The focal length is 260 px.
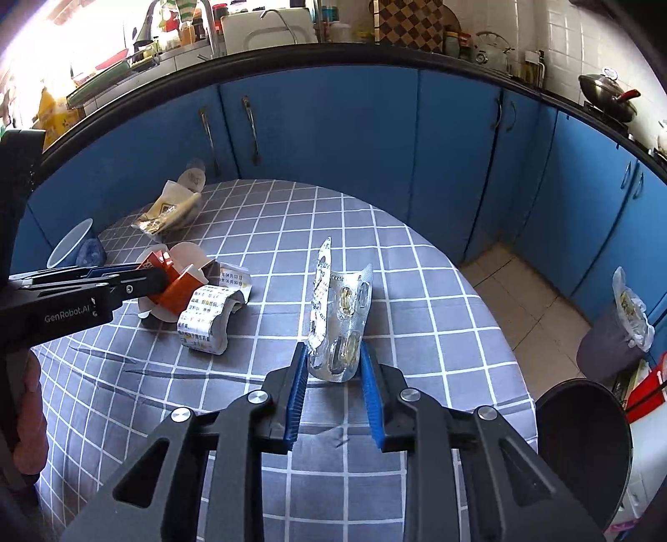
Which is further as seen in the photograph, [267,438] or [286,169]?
[286,169]

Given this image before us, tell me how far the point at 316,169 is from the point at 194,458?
0.450m

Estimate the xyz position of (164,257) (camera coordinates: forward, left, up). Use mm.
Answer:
(162, 127, 20)

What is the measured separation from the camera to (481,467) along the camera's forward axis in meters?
0.046

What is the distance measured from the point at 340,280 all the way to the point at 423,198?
1.924 ft

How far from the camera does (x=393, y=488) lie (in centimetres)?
8.9

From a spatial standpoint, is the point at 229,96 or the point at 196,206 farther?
the point at 229,96

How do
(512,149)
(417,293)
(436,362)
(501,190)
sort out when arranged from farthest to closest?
(501,190)
(512,149)
(417,293)
(436,362)

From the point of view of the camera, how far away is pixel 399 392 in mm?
79

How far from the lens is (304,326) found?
0.504 ft

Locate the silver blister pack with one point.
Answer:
[339,308]

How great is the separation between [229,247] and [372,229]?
125mm

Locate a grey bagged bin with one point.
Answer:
(617, 338)

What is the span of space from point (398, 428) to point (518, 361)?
92.5 centimetres

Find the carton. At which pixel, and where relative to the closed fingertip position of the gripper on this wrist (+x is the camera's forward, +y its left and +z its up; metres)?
(174,288), offset (0.024, 0.111, 0.033)

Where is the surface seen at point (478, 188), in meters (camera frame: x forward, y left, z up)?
(0.700, -0.473, 0.311)

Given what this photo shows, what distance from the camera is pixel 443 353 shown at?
13.4cm

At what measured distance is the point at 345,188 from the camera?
0.483 meters

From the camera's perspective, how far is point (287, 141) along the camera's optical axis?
365 mm

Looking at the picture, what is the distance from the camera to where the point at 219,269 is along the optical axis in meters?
0.184

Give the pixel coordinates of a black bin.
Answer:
[583,450]
